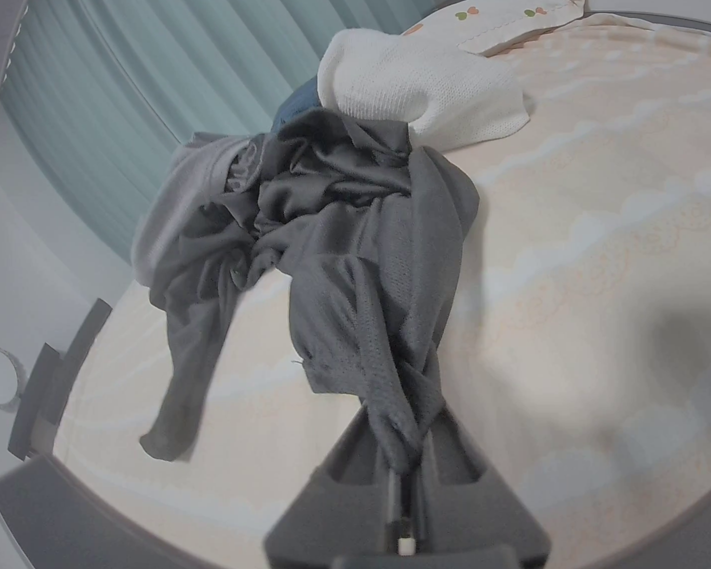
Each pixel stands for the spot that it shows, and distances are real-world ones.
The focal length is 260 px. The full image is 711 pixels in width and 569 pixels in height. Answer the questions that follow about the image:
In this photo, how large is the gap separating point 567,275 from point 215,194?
0.306 m

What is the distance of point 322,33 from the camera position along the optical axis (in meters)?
0.918

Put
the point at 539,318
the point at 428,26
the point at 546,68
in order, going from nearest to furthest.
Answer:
the point at 539,318 → the point at 546,68 → the point at 428,26

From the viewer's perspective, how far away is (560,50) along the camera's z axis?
0.196m

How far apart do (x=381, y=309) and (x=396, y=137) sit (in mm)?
144

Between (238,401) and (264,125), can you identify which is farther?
(264,125)

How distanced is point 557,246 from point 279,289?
0.193 m

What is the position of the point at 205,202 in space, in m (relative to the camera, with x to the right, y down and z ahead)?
(-0.164, -0.082, 0.254)

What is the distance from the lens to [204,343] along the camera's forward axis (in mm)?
198

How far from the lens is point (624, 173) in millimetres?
80

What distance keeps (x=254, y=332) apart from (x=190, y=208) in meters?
0.163

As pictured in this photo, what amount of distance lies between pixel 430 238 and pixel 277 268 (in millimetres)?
167

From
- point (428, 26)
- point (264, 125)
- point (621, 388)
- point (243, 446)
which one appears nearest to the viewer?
point (621, 388)

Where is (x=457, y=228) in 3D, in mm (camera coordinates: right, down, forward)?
(43, -23, 102)

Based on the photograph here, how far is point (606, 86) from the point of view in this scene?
0.380ft

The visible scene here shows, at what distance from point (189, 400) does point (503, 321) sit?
0.211m

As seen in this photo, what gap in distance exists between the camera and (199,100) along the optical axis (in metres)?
1.175

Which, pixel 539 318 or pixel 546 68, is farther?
pixel 546 68

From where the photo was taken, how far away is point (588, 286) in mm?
73

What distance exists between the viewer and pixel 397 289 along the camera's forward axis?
0.329 feet

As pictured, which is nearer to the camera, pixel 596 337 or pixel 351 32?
pixel 596 337

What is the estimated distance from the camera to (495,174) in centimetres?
14.1

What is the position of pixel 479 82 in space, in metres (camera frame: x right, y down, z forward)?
(0.084, -0.141, 0.134)
